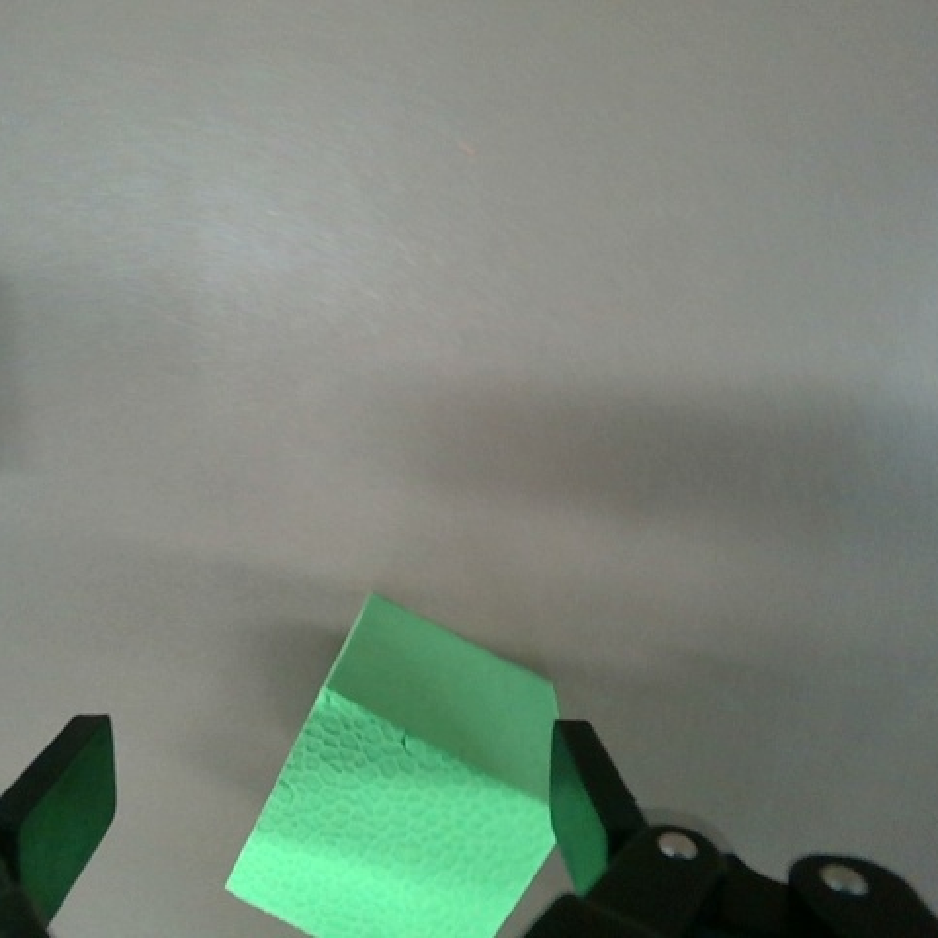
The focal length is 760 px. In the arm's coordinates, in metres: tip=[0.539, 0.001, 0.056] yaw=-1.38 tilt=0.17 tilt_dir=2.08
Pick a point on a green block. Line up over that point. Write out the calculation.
Green block: pixel (405, 819)
Spot straight below the gripper: (335, 756)
Offset right in the image: about 0.016 m
Offset up in the image: about -0.014 m
Image right, in the arm's axes = (cos(yaw), sin(yaw)) = (cos(-1.38), sin(-1.38)) = (0.190, -0.982)
Image up, in the arm's axes = (-sin(yaw), cos(yaw)) = (0.982, 0.190)
Move = offset right * image right + offset up * image up = 0.016 * (0.190, -0.982) + (-0.014) * (0.982, 0.190) = (-0.011, -0.018) m
Goal = tip + move = (0.539, 0.001) + (-0.011, -0.018) = (0.528, -0.017) m
Distance to move = sqrt((-0.011)^2 + (-0.018)^2) = 0.021 m
Lined up before moving (within 0.02 m)? 0.021 >= 0.02, so no
